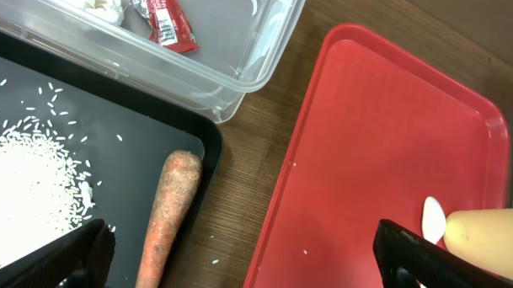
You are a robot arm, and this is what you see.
Would a move to the left bring the gripper in line with the black tray at pixel x=143, y=128? Answer yes or no.
yes

Would a move to the left bring the gripper in line with the carrot at pixel x=168, y=207? Answer yes or no.
yes

Would a move to the left bring the gripper in line with the wrapper at pixel x=163, y=14? Answer yes or no.
yes

Question for the scene: gripper goes 56 cm ahead in its facing direction — is the wrapper at pixel x=163, y=14 still beyond it? Answer yes or no.
no

